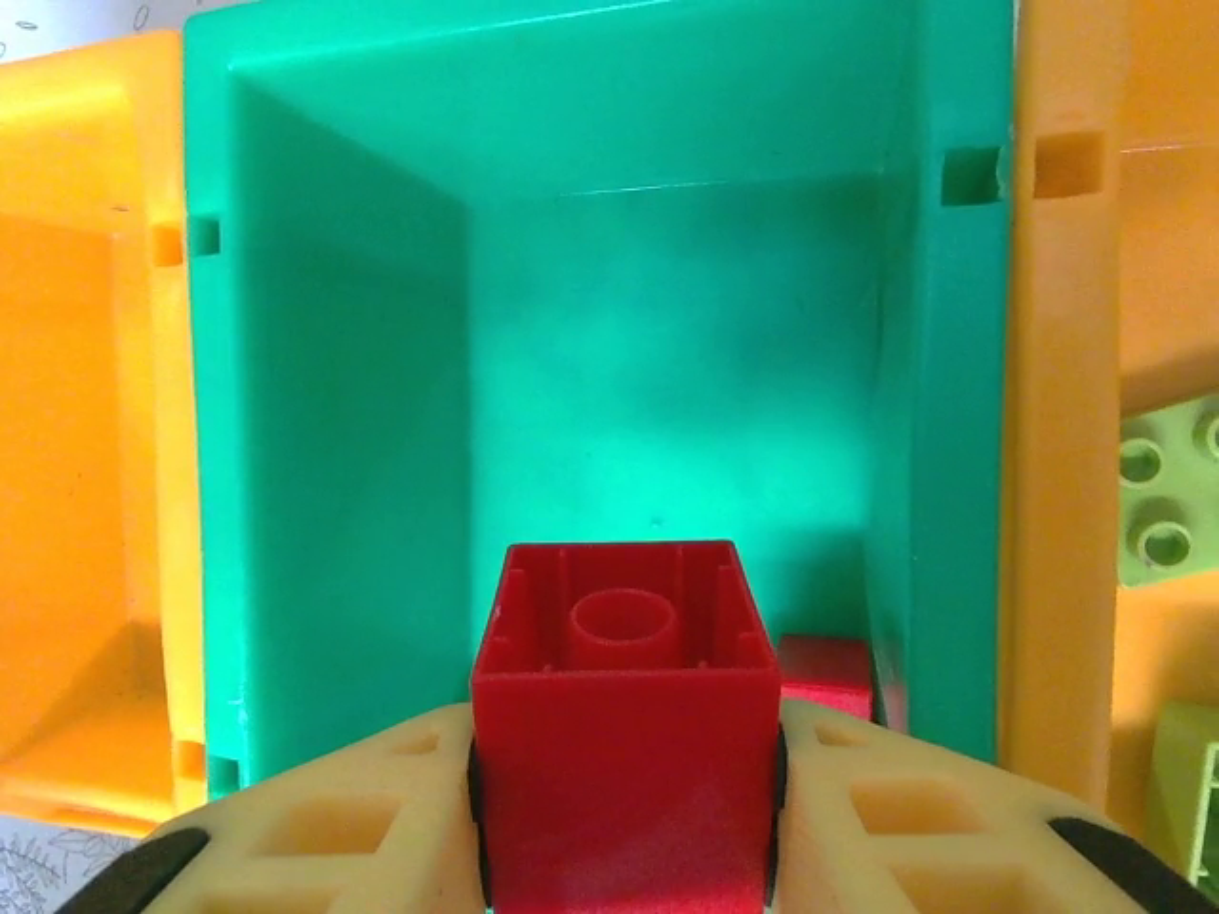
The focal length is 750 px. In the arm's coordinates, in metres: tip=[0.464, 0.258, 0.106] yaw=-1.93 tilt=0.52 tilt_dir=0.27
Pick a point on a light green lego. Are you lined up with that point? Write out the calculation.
Light green lego: pixel (1170, 446)
Spot straight below the gripper: (624, 739)
Gap right in the image ≈ 0.083 m
Gap up in the image ≈ 0.034 m
Image right, in the arm's axes = (cos(yaw), sin(yaw)) = (cos(-1.93), sin(-1.93)) = (-0.352, -0.936)
Image up, in the arm's axes = (-sin(yaw), cos(yaw)) = (0.936, -0.352)
Move = gap right × image right + gap up × image up = 0.083 × (-0.352, -0.936) + 0.034 × (0.936, -0.352) = (0.003, -0.090) m
Goal = tip + move = (0.464, 0.258) + (0.003, -0.090) = (0.467, 0.168) m
Length of the move = √(0.003² + (-0.090)²) = 0.090 m
Lined up (within 0.02 m)? 0.090 ≥ 0.02, so no
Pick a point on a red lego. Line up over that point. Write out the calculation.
Red lego: pixel (654, 747)
Spot straight below the gripper: (624, 739)
Gap right in the image ≈ 0.008 m
Gap up in the image ≈ 0.006 m
Image right, in the arm's axes = (cos(yaw), sin(yaw)) = (cos(-1.93), sin(-1.93)) = (-0.352, -0.936)
Image up, in the arm's axes = (-sin(yaw), cos(yaw)) = (0.936, -0.352)
Move = gap right × image right + gap up × image up = 0.008 × (-0.352, -0.936) + 0.006 × (0.936, -0.352) = (0.003, -0.010) m
Goal = tip + move = (0.464, 0.258) + (0.003, -0.010) = (0.467, 0.248) m
Length of the move = √(0.003² + (-0.010)²) = 0.010 m
Lined up to begin with (within 0.02 m)? 0.010 < 0.02, so yes
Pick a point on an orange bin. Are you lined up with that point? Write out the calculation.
Orange bin: pixel (99, 490)
Spot straight below the gripper: (624, 739)
Gap right in the image ≈ -0.179 m
Gap up in the image ≈ 0.025 m
Image right, in the arm's axes = (cos(yaw), sin(yaw)) = (cos(-1.93), sin(-1.93)) = (-0.352, -0.936)
Image up, in the arm's axes = (-sin(yaw), cos(yaw)) = (0.936, -0.352)
Move = gap right × image right + gap up × image up = -0.179 × (-0.352, -0.936) + 0.025 × (0.936, -0.352) = (0.086, 0.159) m
Goal = tip + move = (0.464, 0.258) + (0.086, 0.159) = (0.550, 0.417) m
Length of the move = √(0.086² + 0.159²) = 0.181 m
Lined up (within 0.02 m)? 0.181 ≥ 0.02, so no
